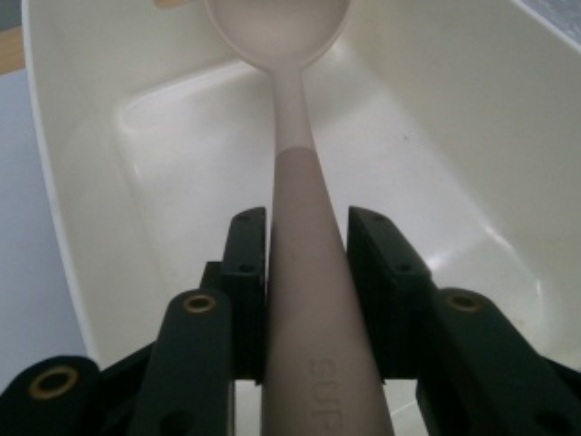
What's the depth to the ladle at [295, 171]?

It's roughly 12.0 cm from the lens.

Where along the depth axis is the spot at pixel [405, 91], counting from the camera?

25.8 cm from the camera.

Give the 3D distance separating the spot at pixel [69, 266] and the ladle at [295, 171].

Somewhere around 7.3 cm.

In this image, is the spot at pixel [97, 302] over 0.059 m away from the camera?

Yes.

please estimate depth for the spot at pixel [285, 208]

10.2 cm or so.

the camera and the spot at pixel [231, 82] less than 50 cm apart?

Yes.

